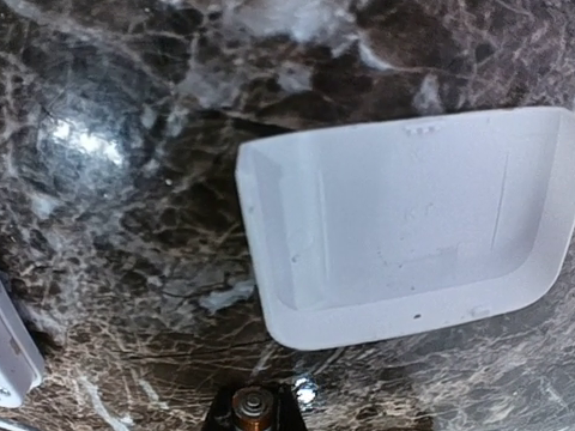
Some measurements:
| the surface at [512, 58] camera range | 5.5 cm. |
| proximity winner the surface at [238, 211] vs the surface at [483, 323] | The surface at [238, 211]. |
| the surface at [10, 411] range from camera | 9.9 cm. |
| farthest of the surface at [506, 250] and the surface at [74, 418] | The surface at [74, 418]. |
| the surface at [574, 366] z distance from camera | 10.8 cm. |
| estimated 3D distance, the surface at [238, 211] to the surface at [512, 58] | 5.1 cm. |
